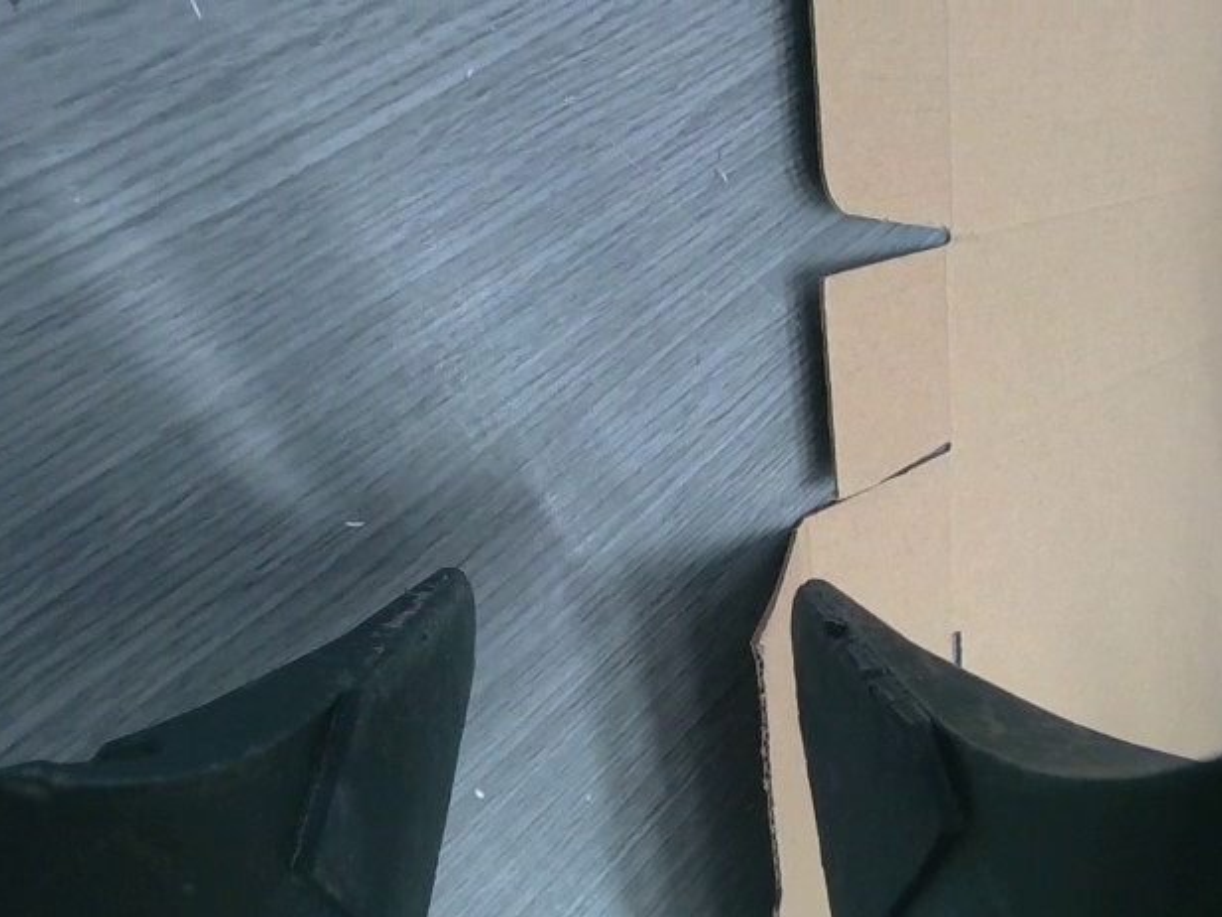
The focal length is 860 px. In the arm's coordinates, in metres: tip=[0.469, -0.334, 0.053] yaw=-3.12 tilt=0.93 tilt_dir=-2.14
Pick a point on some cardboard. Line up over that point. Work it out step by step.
Cardboard: at (1129, 376)
Where the gripper would land: (546, 555)
Gap right in the picture ~ 0.240 m
Gap up in the picture ~ 0.034 m
Picture right, in the arm's axes = (cos(yaw), sin(yaw)) = (cos(-3.12), sin(-3.12)) = (-1.000, -0.022)
Picture up, in the arm's axes = (-sin(yaw), cos(yaw)) = (0.022, -1.000)
Move = gap right * picture right + gap up * picture up = 0.240 * (-1.000, -0.022) + 0.034 * (0.022, -1.000) = (-0.239, -0.039) m
Goal = tip + move = (0.469, -0.334) + (-0.239, -0.039) = (0.230, -0.373) m
Length of the move = sqrt((-0.239)**2 + (-0.039)**2) = 0.242 m
Lined up before moving (within 0.02 m)? 0.242 >= 0.02, so no
